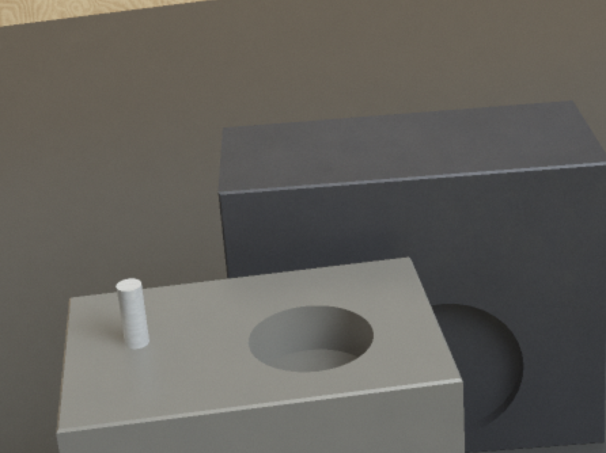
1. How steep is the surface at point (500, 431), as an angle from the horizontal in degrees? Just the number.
90
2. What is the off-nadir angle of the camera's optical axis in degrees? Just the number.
64
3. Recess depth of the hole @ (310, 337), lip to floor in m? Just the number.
0.011
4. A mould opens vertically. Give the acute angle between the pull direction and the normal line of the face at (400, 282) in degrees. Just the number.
0
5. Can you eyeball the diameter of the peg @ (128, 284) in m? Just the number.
0.005
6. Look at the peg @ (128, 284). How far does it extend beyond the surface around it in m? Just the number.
0.013
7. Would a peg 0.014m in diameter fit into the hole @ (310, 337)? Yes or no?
Yes
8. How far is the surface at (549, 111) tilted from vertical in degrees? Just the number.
90
